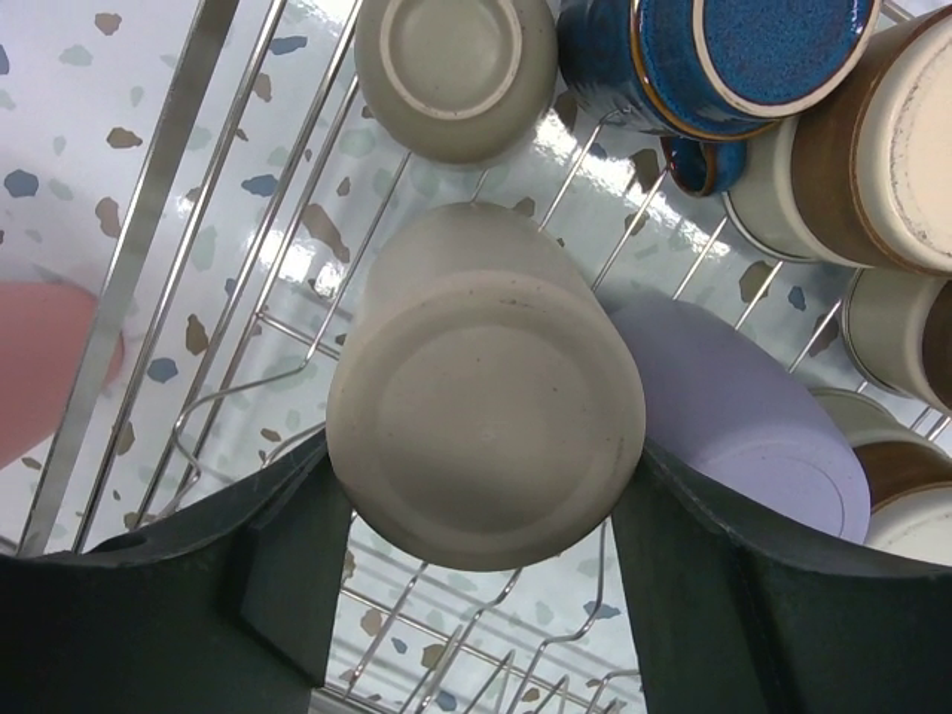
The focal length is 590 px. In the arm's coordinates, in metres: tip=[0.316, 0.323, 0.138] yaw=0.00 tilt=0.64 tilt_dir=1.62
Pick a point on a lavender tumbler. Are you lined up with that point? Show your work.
Lavender tumbler: pixel (729, 409)
Spot straight below the gripper: (482, 436)
Offset right in the image ~ 0.061 m
Offset up in the image ~ 0.008 m
Image right, in the arm's axes = (cos(yaw), sin(yaw)) = (cos(0.00), sin(0.00)) = (1.000, 0.000)
Image up, in the arm's axes = (-sin(yaw), cos(yaw)) = (0.000, 1.000)
Move = offset right * image right + offset up * image up = 0.061 * (1.000, 0.000) + 0.008 * (0.000, 1.000) = (0.061, 0.008) m
Target = tip + move = (0.316, 0.323) + (0.061, 0.008) = (0.377, 0.331) m
Length of the move = sqrt(0.061**2 + 0.008**2) = 0.062 m
Lined up (within 0.02 m)? 0.062 >= 0.02, so no
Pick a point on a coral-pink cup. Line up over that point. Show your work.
Coral-pink cup: pixel (45, 319)
Spot straight below the gripper: (482, 436)
Offset right in the image ~ -0.178 m
Offset up in the image ~ 0.017 m
Image right, in the arm's axes = (cos(yaw), sin(yaw)) = (cos(0.00), sin(0.00)) = (1.000, 0.000)
Image up, in the arm's axes = (-sin(yaw), cos(yaw)) = (0.000, 1.000)
Move = offset right * image right + offset up * image up = -0.178 * (1.000, 0.000) + 0.017 * (0.000, 1.000) = (-0.178, 0.017) m
Target = tip + move = (0.316, 0.323) + (-0.178, 0.017) = (0.138, 0.340) m
Length of the move = sqrt((-0.178)**2 + 0.017**2) = 0.179 m
Lined up already (within 0.02 m)? 0.179 >= 0.02, so no
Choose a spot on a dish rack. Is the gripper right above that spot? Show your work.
Dish rack: pixel (497, 662)
Spot straight below the gripper: (482, 436)
Offset right in the image ~ 0.001 m
Offset up in the image ~ -0.185 m
Image right, in the arm's axes = (cos(yaw), sin(yaw)) = (cos(0.00), sin(0.00)) = (1.000, 0.000)
Image up, in the arm's axes = (-sin(yaw), cos(yaw)) = (0.000, 1.000)
Move = offset right * image right + offset up * image up = 0.001 * (1.000, 0.000) + (-0.185) * (0.000, 1.000) = (0.001, -0.185) m
Target = tip + move = (0.316, 0.323) + (0.001, -0.185) = (0.317, 0.138) m
Length of the move = sqrt(0.001**2 + (-0.185)**2) = 0.185 m
Lined up (within 0.02 m)? 0.185 >= 0.02, so no
